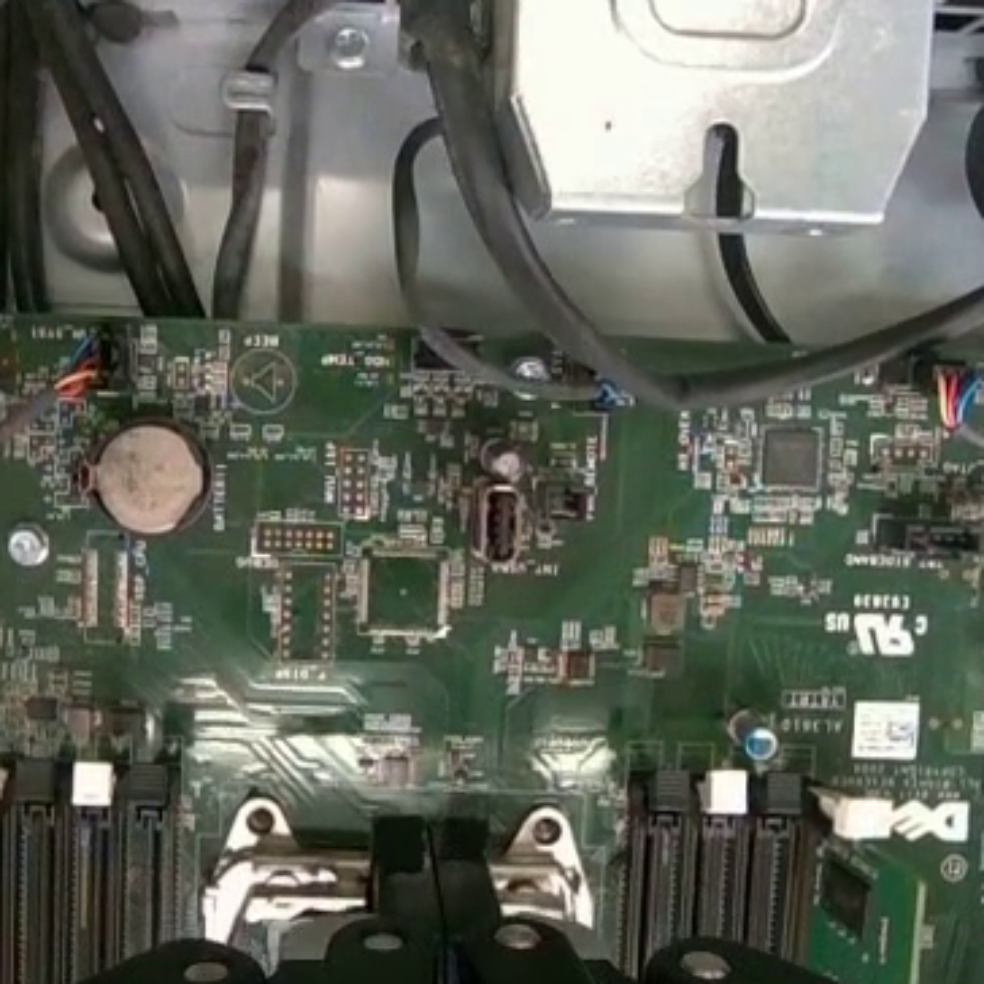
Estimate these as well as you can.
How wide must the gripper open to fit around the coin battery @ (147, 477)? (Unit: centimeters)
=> Somewhere near 2.1 cm.
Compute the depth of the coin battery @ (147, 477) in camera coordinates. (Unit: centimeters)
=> Estimated at 19.9 cm.
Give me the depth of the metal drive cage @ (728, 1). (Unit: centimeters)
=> That's 12.1 cm.
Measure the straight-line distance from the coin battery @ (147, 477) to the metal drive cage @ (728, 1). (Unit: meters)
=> The distance is about 0.127 m.
